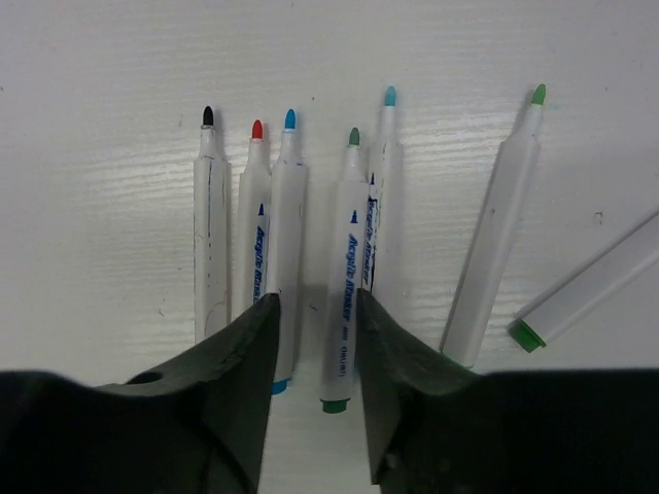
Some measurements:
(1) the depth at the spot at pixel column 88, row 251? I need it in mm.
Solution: about 170 mm
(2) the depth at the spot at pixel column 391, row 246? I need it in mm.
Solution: about 156 mm
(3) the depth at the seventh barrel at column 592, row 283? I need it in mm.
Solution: about 155 mm
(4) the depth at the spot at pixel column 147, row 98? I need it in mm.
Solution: about 160 mm
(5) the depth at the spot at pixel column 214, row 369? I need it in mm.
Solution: about 79 mm
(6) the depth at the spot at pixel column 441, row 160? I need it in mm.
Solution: about 155 mm
